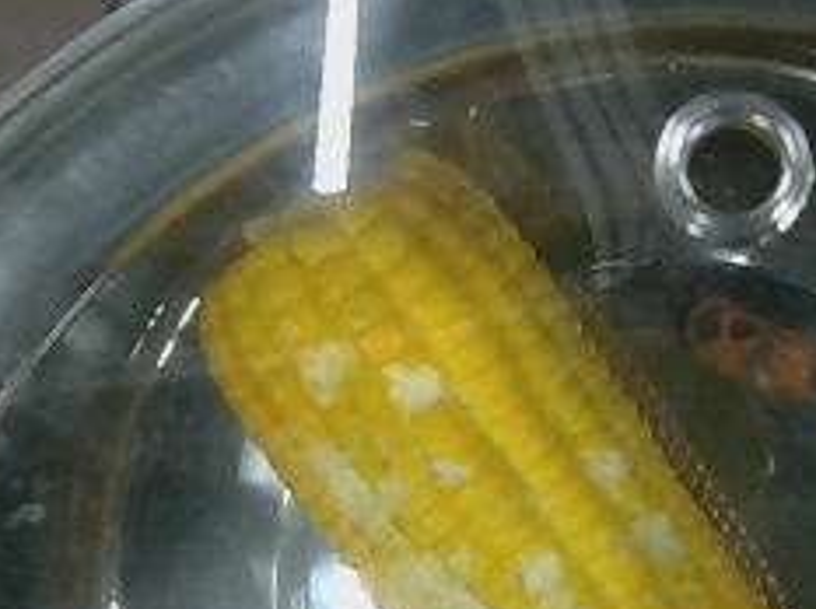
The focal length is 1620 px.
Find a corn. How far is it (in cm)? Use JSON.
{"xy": [397, 348], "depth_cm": 21.8}
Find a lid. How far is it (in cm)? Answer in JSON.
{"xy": [709, 267], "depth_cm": 26.2}
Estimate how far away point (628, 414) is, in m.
0.24
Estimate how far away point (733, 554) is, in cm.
26.3
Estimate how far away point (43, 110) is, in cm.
18.2
